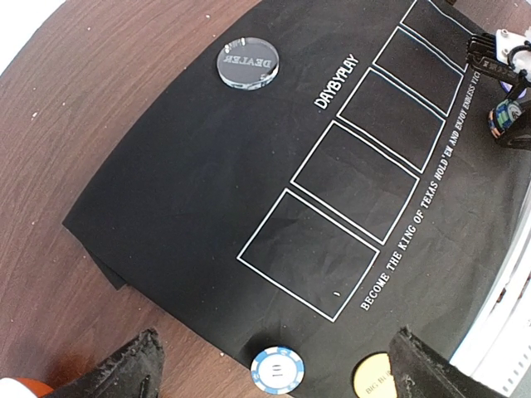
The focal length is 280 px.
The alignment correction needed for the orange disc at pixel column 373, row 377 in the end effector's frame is 8.5 cm right and 13.0 cm down.
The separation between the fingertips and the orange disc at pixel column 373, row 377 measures 16.6 cm.
